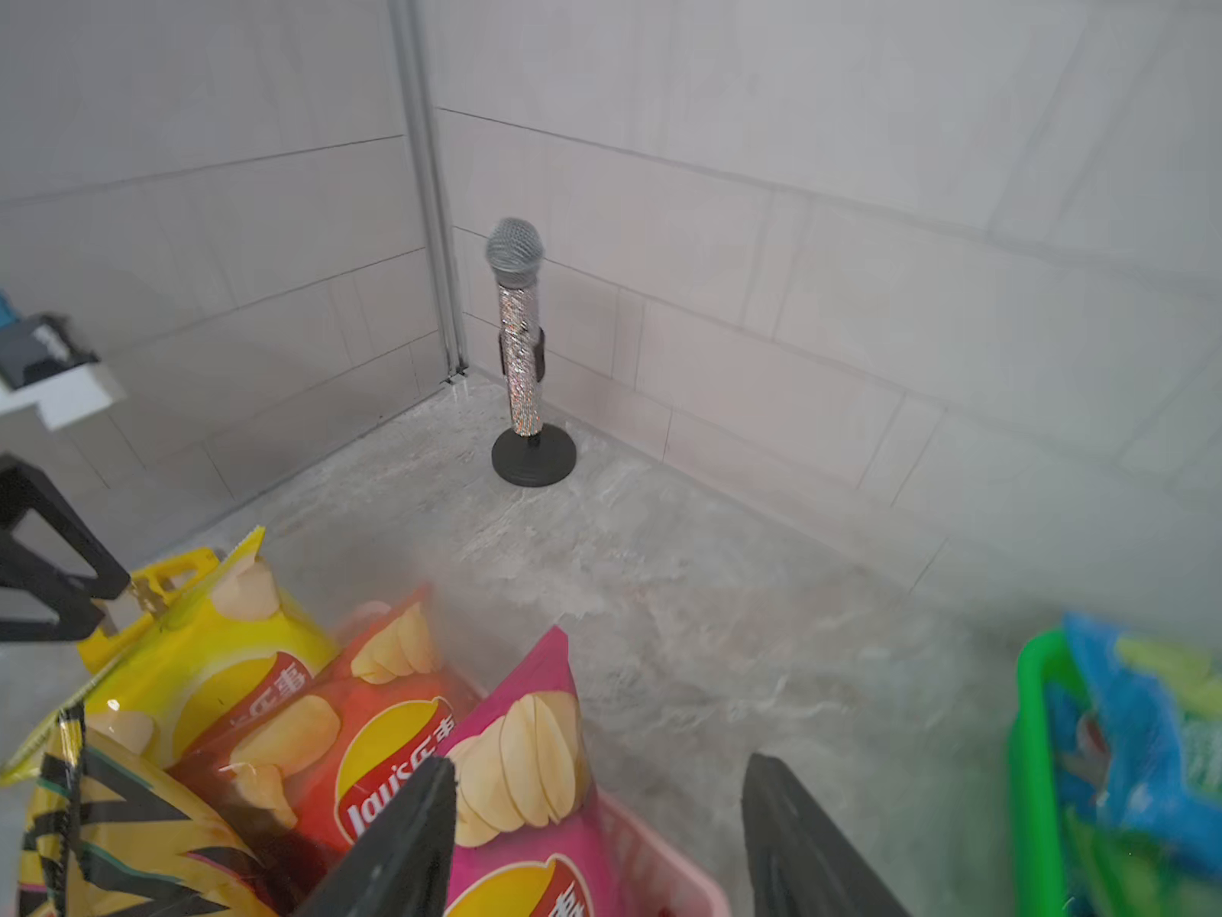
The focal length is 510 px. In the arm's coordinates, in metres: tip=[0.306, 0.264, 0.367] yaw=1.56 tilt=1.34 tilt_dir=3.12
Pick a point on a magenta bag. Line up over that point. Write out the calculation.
Magenta bag: pixel (522, 793)
Spot straight below the gripper: below the image
Gap right in the image ≈ -0.031 m
Gap up in the image ≈ 0.058 m
Image right, in the arm's axes = (cos(yaw), sin(yaw)) = (cos(1.56), sin(1.56)) = (0.011, 1.000)
Image up, in the arm's axes = (-sin(yaw), cos(yaw)) = (-1.000, 0.011)
Move = gap right × image right + gap up × image up = -0.031 × (0.011, 1.000) + 0.058 × (-1.000, 0.011) = (-0.058, -0.030) m
New position = tip + move = (0.306, 0.264) + (-0.058, -0.030) = (0.248, 0.234) m
Distance to move = √((-0.058)² + (-0.030)²) = 0.065 m
Lined up before the move (within 0.02 m)? 0.065 ≥ 0.02, so no
